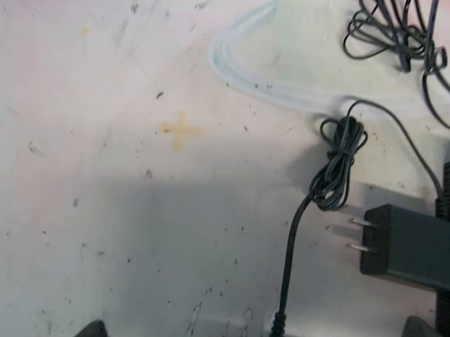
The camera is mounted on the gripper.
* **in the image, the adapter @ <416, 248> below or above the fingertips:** above
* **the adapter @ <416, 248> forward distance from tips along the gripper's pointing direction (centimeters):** 5.6
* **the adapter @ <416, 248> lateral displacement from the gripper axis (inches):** right 3.4
